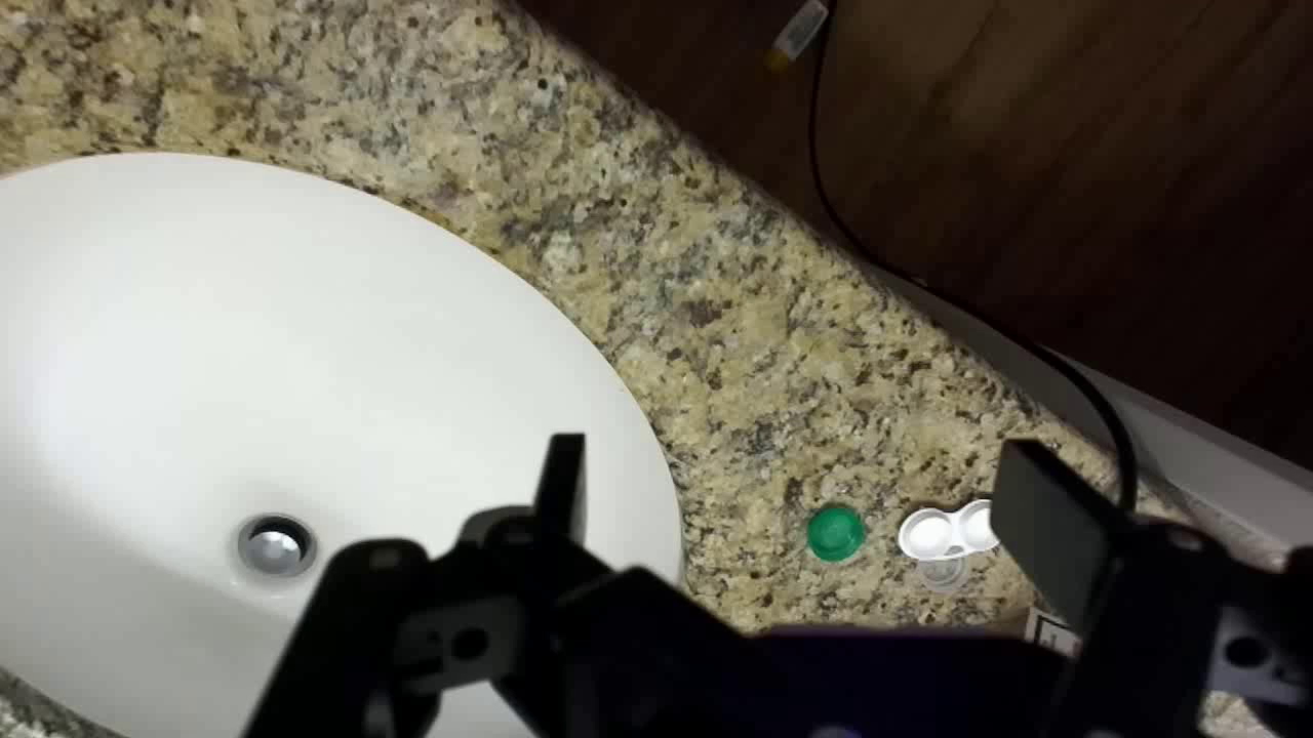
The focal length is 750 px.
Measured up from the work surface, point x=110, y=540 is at 0.0 cm.
